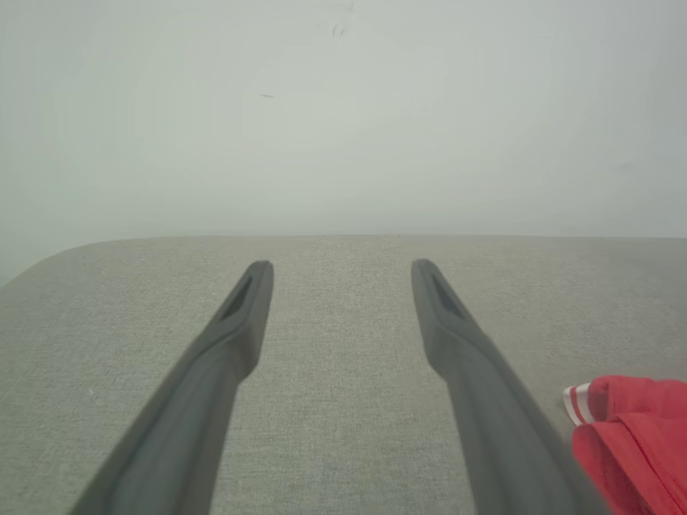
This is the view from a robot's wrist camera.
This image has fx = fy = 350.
Of the two, the spot at x=155, y=280 and the spot at x=510, y=185, the one nearest the camera is the spot at x=155, y=280.
The segment joining the spot at x=525, y=147 and the spot at x=89, y=282 has a length of 65.2 cm.
Seen from the camera, the spot at x=289, y=181 lies at a depth of 60.2 cm.
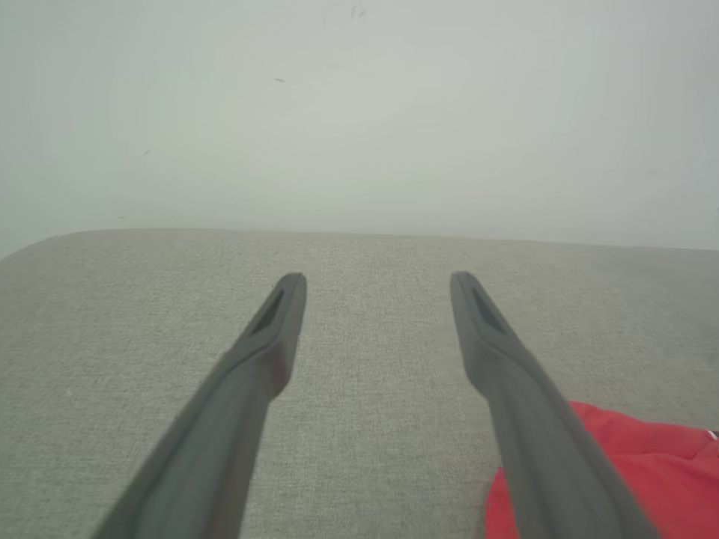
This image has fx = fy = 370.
Of the two, the spot at x=49, y=381 and the spot at x=702, y=303, the one nearest the camera is the spot at x=49, y=381.
The segment joining the spot at x=344, y=220 and the spot at x=408, y=155 has a length of 15.4 cm.
Seen from the camera, the spot at x=355, y=367 lies at a depth of 27.2 cm.
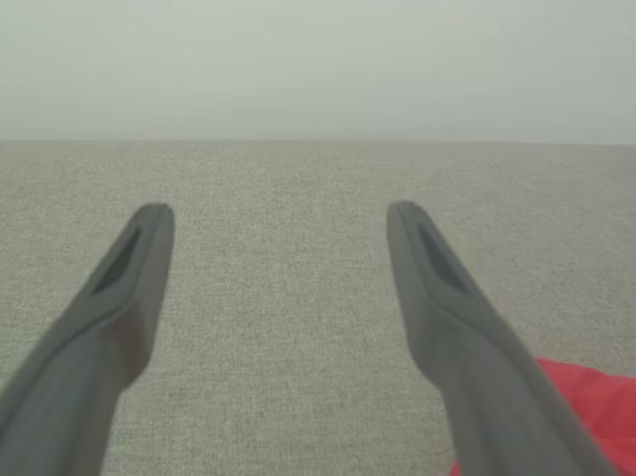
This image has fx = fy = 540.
Of the two, the spot at x=632, y=401 and the spot at x=509, y=10, the one nearest the camera is the spot at x=632, y=401.
The segment joining the spot at x=509, y=10 and the spot at x=185, y=325 has a length of 51.5 cm.
Seen from the camera, the spot at x=270, y=159 lies at a depth of 43.8 cm.
